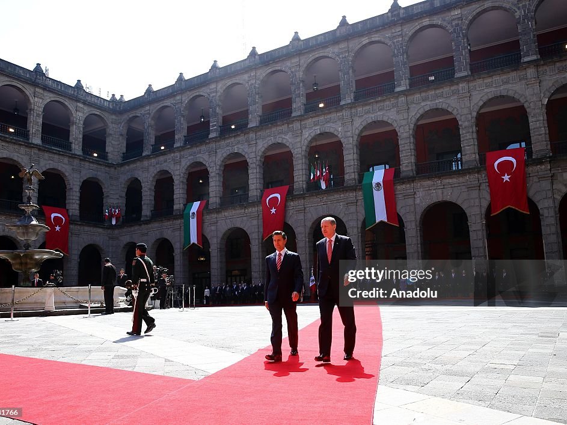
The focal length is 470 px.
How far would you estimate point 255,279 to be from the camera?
91.5 feet

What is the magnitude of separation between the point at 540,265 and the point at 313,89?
16640 mm

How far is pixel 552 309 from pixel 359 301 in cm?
919

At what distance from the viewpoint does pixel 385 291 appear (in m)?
25.2

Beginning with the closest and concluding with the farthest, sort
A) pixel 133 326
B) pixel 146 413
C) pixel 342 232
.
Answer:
pixel 146 413 → pixel 133 326 → pixel 342 232

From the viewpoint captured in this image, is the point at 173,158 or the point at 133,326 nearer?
the point at 133,326

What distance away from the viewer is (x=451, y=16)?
24.6m

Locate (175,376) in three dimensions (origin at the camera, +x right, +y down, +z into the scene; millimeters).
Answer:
(-1177, 1778, 5110)

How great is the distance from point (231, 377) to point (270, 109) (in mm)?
29804

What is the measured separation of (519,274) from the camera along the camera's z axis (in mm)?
24840

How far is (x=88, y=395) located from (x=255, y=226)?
80.1 ft

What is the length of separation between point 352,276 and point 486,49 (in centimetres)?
2580

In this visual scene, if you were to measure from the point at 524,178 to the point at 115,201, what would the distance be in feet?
89.1

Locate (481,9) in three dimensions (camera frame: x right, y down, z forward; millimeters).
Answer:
(9965, -10241, 23832)

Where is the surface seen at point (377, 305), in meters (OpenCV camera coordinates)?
(3.56, 3.52, 17.94)

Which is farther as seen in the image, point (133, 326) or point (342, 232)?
point (342, 232)

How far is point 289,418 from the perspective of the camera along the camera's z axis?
3526 mm

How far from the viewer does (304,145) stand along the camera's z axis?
27.9 metres

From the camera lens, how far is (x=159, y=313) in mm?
16615

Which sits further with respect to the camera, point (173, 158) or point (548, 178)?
point (173, 158)

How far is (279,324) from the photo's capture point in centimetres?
595

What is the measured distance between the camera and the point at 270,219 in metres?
27.5

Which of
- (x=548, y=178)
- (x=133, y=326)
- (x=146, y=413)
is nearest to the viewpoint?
(x=146, y=413)
